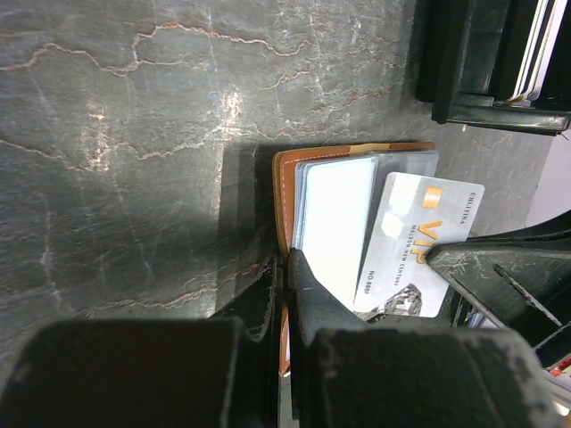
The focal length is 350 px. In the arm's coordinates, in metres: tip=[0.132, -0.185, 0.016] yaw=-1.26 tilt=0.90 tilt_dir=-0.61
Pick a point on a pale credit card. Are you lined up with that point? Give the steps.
Pale credit card: pixel (425, 211)
Going straight down, the gripper lands at: (264, 250)
Gap right in the image ≈ 0.082 m
Gap up in the image ≈ 0.006 m
Image right, in the arm's axes = (cos(yaw), sin(yaw)) = (cos(-1.26), sin(-1.26)) = (0.306, -0.952)
Image up, in the arm's axes = (-sin(yaw), cos(yaw)) = (0.952, 0.306)
Move = gap right × image right + gap up × image up = 0.082 × (0.306, -0.952) + 0.006 × (0.952, 0.306) = (0.031, -0.076) m
New position = tip + move = (0.132, -0.185) + (0.031, -0.076) = (0.163, -0.261) m
Distance to move = √(0.031² + (-0.076)²) = 0.082 m
Lined up (within 0.02 m)? 0.082 ≥ 0.02, so no
